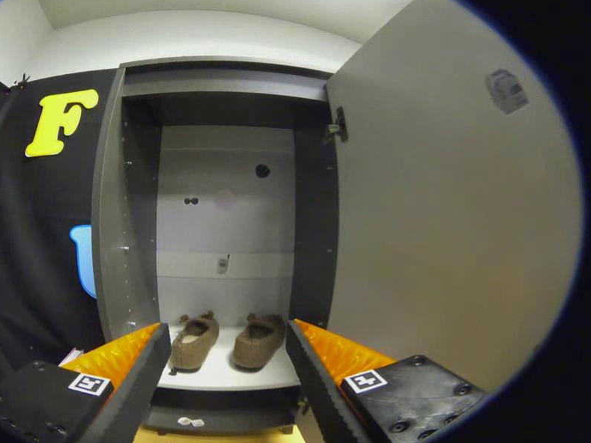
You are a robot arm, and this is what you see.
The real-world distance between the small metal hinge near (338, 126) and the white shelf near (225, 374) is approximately 52.1 cm.
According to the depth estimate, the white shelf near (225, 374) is 35.1 cm from the camera.
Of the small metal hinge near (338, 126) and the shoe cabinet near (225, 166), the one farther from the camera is the shoe cabinet.
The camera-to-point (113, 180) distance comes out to 27.6 cm.
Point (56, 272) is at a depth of 48.0 cm.
